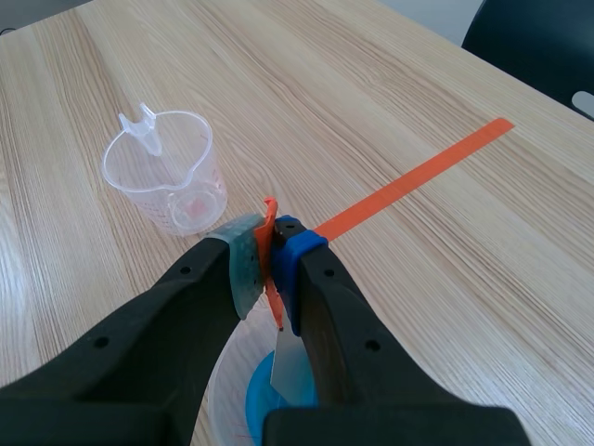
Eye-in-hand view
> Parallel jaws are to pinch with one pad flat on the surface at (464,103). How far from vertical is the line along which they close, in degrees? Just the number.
0
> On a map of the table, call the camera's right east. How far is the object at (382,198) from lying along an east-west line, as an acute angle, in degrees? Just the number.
31
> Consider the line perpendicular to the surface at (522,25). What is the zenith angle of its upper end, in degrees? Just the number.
75
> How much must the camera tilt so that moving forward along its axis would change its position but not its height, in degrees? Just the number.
57
